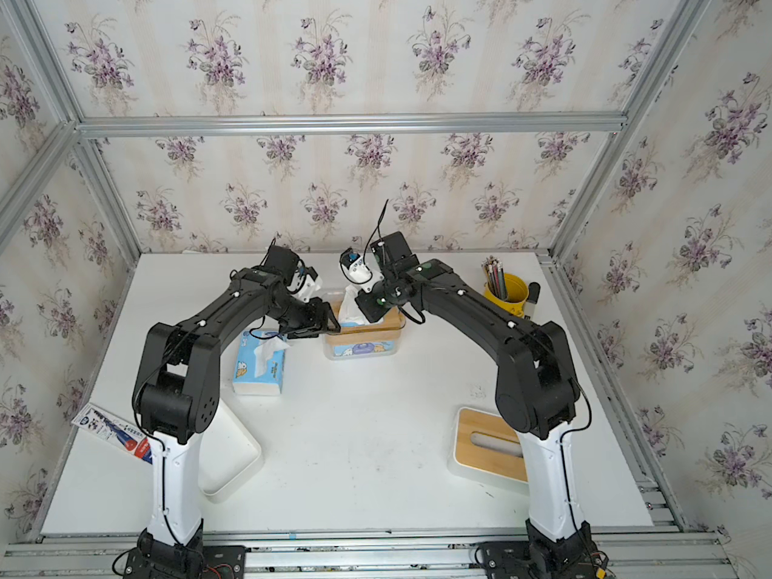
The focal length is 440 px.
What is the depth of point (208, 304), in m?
0.641
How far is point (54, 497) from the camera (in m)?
0.823
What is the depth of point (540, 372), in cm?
59.7
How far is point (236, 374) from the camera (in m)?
0.922
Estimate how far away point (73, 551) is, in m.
0.771
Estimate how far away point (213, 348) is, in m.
0.546
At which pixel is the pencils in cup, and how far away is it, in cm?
(493, 270), 97.0 cm
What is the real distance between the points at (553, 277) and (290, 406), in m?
0.800
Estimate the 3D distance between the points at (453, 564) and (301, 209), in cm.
85.3
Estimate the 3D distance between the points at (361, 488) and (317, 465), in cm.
9.5
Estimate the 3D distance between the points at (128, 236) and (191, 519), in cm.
79.4
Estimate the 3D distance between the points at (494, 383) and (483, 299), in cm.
12.6
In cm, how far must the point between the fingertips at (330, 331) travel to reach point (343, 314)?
5.5
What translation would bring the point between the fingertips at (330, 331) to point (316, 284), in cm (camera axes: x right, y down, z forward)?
-2.8, -10.1, -2.1
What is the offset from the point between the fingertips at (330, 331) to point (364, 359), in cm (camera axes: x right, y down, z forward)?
7.8, 6.7, 4.5
